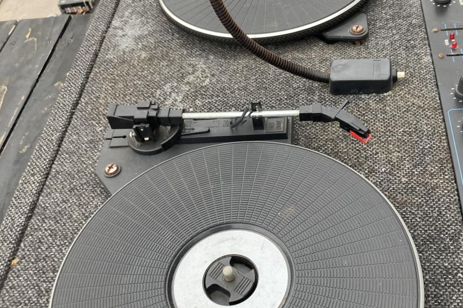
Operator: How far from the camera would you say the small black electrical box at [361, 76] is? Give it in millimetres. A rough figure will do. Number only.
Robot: 652
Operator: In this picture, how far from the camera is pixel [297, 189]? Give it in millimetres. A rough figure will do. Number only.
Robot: 618
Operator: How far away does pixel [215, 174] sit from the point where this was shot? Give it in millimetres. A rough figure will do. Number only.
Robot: 637
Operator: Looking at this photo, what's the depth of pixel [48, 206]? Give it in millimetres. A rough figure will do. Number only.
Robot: 681
